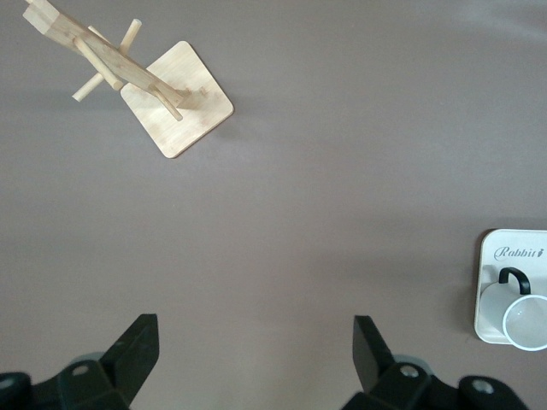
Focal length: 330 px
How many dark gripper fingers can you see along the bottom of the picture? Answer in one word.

Two

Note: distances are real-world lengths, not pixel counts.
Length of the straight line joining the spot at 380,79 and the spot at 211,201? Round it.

39cm

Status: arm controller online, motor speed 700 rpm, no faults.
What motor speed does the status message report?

700 rpm

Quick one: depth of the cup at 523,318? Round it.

62cm

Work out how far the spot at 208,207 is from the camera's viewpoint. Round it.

64cm

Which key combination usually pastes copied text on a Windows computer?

Ctrl+V

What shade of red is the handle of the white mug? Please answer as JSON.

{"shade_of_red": null, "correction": "The mug's handle is black, not red."}

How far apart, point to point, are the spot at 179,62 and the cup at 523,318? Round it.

80cm

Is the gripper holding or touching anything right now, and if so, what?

Nothing

